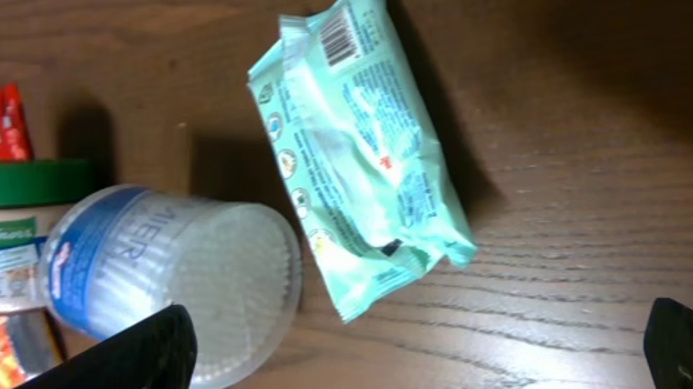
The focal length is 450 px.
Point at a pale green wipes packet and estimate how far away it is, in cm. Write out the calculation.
Position in the image: (352, 137)
Edge pixels: (310, 17), (408, 284)
Size in pixels = √((408 − 310)² + (284 − 17)²) = 284 px
Actual size ≈ 12.6 cm
Depth = focal length × actual size ÷ size in pixels = 450 × 12.6 ÷ 284 = 20.0 cm
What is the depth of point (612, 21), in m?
0.16
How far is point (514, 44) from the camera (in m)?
0.18
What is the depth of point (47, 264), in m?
0.19
